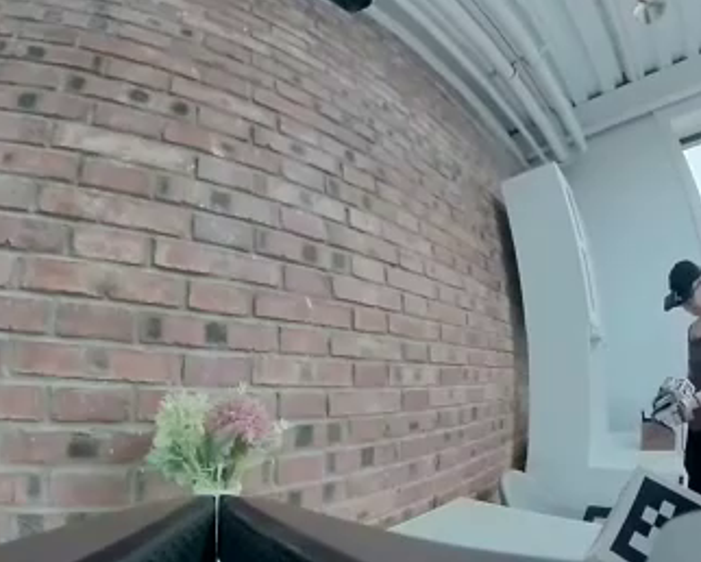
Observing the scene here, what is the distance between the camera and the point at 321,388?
0.629 metres

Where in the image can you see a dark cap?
(689, 284)

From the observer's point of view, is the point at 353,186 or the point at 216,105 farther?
the point at 353,186

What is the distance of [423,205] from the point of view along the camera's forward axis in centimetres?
110.6

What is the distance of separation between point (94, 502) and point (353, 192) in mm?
838

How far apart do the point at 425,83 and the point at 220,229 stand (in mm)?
1370

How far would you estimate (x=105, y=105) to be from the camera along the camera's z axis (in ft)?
1.441

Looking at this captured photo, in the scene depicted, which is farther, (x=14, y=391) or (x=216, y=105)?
(x=216, y=105)

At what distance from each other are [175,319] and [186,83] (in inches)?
19.12

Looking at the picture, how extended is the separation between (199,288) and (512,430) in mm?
1424

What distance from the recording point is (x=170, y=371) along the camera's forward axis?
0.420 m

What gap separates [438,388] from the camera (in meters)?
0.950

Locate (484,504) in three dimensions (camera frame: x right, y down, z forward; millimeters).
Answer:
(437, 613, 876)

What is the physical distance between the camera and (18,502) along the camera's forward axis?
209 millimetres

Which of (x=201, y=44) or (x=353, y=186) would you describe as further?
(x=353, y=186)

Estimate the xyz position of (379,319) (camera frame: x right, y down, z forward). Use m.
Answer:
(0.070, 0.088, 0.809)

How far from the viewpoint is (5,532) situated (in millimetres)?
181

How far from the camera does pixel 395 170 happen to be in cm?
103.4
